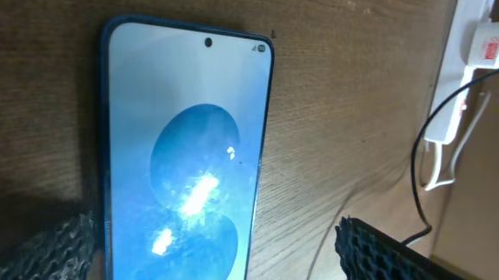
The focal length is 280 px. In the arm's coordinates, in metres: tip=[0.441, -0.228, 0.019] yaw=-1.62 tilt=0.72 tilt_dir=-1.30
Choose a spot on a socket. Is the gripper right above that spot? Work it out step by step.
Socket: pixel (471, 34)
Where the gripper would land: (180, 203)
Error right in the image ≈ 0.394 m
Error up in the image ≈ 0.088 m
Image right, in the arm's axes = (cos(yaw), sin(yaw)) = (cos(-1.62), sin(-1.62)) = (-0.049, -0.999)
Image up, in the arm's axes = (-sin(yaw), cos(yaw)) = (0.999, -0.049)
Move = error right × image right + error up × image up = 0.394 × (-0.049, -0.999) + 0.088 × (0.999, -0.049) = (0.069, -0.398) m
New position = tip + move = (0.441, -0.228) + (0.069, -0.398) = (0.510, -0.626) m
Length of the move = √(0.069² + (-0.398)²) = 0.404 m
Lined up (within 0.02 m)? 0.404 ≥ 0.02, so no
